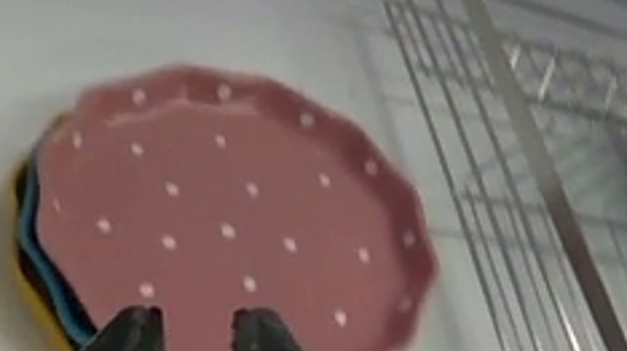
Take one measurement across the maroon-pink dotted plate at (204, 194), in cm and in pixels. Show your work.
Physical span ≈ 19.0 cm
Opposite edges: (67, 119), (406, 344)
Span in the image = √((406 − 67)² + (344 − 119)²) = 407 px
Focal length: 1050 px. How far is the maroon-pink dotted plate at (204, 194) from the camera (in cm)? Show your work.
Distance = focal length × physical span ÷ span in the image = 1050 × 19.0 ÷ 407 = 49.0 cm
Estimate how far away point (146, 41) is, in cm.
62.3
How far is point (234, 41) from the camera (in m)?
0.663
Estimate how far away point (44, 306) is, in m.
0.452
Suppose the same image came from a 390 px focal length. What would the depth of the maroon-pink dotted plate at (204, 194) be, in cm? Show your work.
Distance = focal length × physical span ÷ span in the image = 390 × 19.0 ÷ 407 = 18.2 cm
